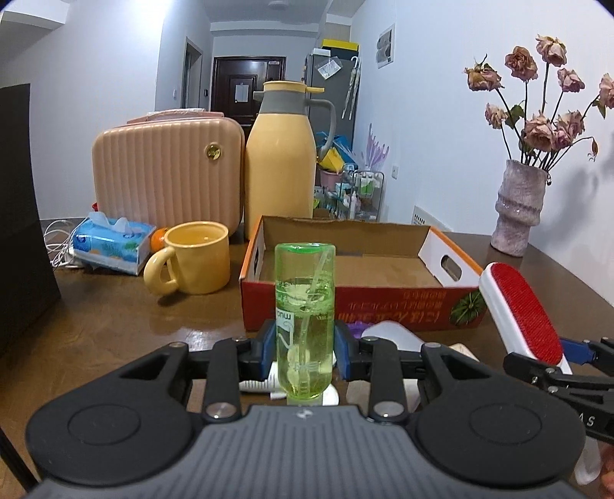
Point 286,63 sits 381 cm from the camera.
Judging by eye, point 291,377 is 14 cm from the camera.
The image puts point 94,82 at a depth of 183 cm.
